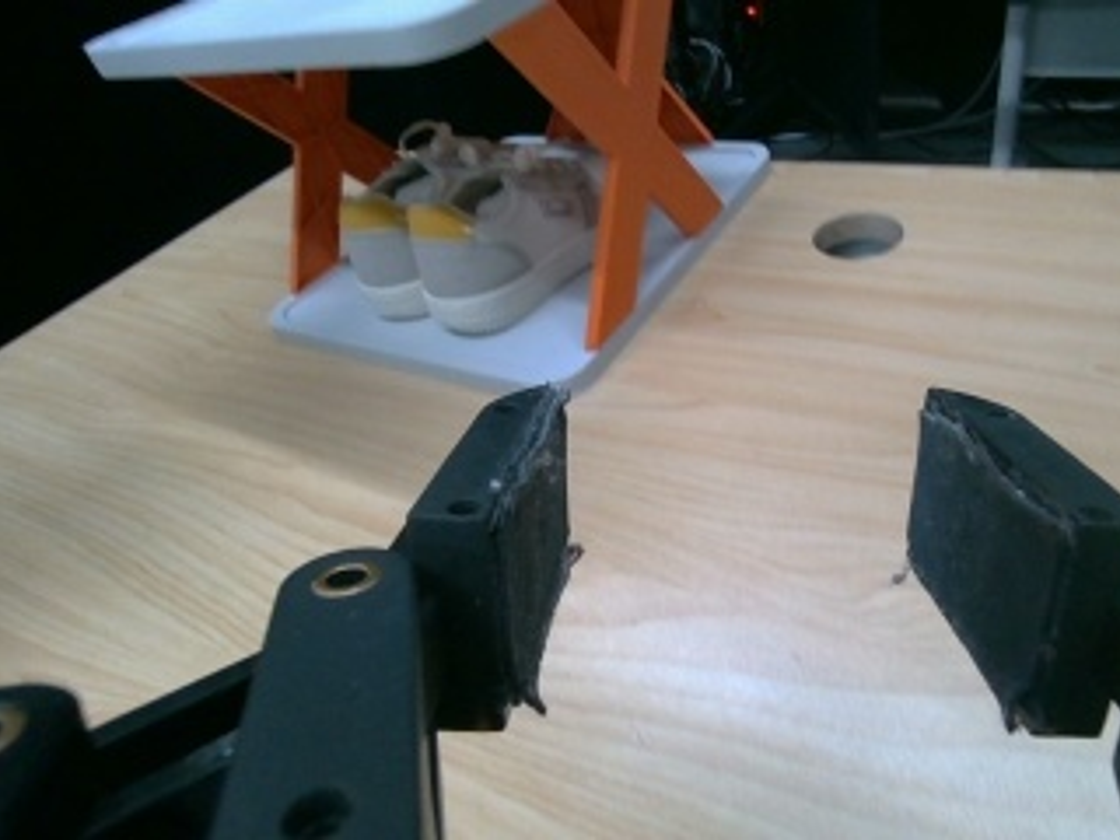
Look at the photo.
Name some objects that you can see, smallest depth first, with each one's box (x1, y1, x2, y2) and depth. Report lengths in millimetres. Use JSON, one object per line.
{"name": "beige shoe", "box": [406, 147, 598, 332], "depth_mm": 387}
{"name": "beige shoe", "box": [340, 122, 511, 318], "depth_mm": 425}

